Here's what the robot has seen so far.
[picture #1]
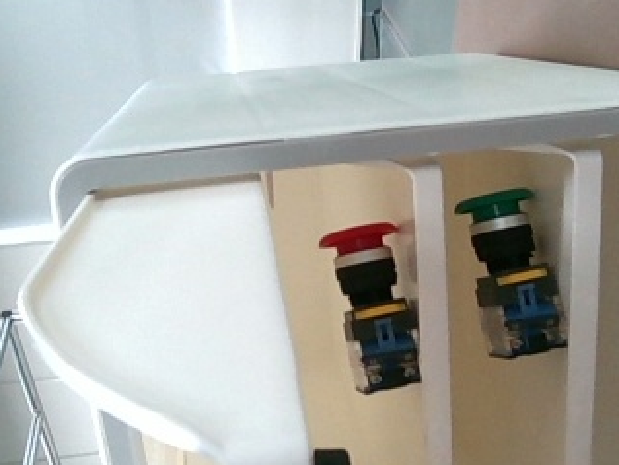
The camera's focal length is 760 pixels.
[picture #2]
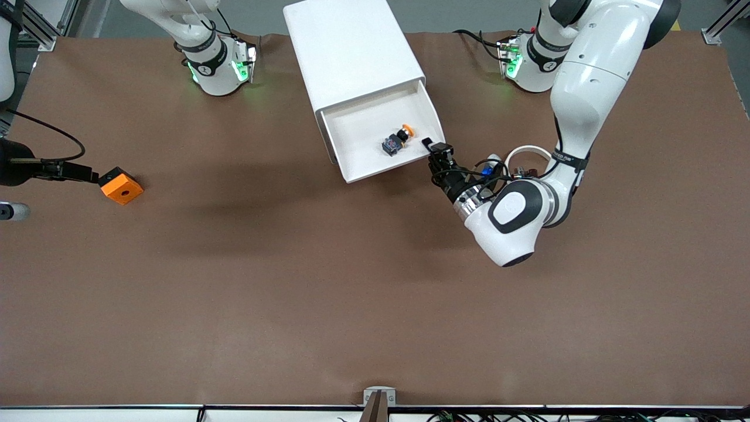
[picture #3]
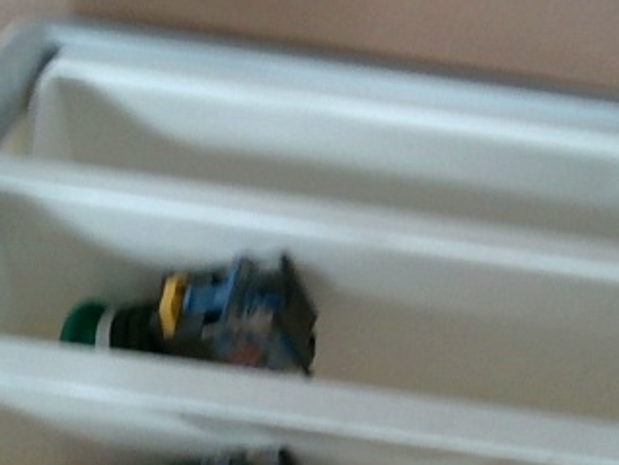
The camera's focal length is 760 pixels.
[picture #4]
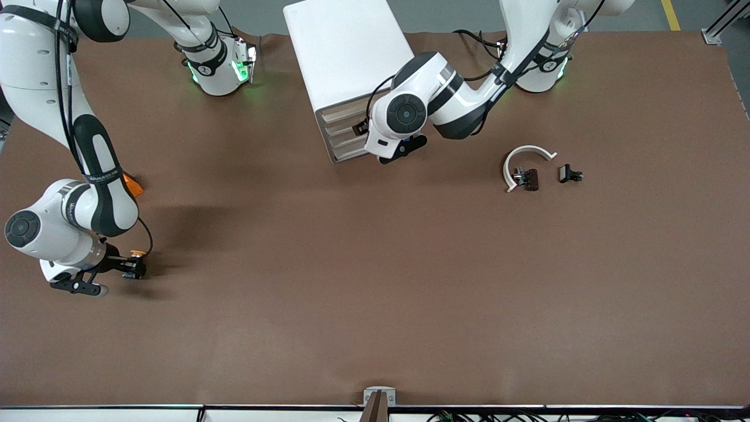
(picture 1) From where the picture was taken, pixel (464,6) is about 695 millimetres away.
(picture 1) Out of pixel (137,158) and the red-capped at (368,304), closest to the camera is pixel (137,158).
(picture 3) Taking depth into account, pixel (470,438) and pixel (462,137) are 131 millimetres apart.
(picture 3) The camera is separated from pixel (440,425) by 178 millimetres.
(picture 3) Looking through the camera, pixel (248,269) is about 238 millimetres away.
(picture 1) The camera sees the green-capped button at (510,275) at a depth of 341 millimetres.
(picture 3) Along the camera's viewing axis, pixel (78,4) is 290 millimetres out.
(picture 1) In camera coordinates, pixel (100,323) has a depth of 170 millimetres.
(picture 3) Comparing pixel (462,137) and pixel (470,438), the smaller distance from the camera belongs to pixel (470,438).
